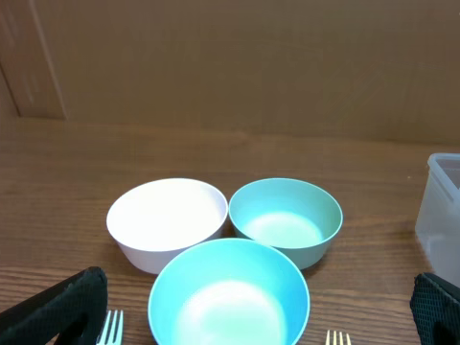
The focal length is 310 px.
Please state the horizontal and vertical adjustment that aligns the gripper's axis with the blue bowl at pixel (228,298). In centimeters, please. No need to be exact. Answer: left: 3 and down: 15
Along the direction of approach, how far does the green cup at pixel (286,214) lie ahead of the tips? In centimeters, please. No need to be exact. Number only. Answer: 25
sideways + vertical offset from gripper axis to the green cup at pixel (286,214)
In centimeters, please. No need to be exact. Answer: right: 3 and down: 14
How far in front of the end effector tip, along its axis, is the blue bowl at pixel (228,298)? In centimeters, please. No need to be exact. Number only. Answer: 13
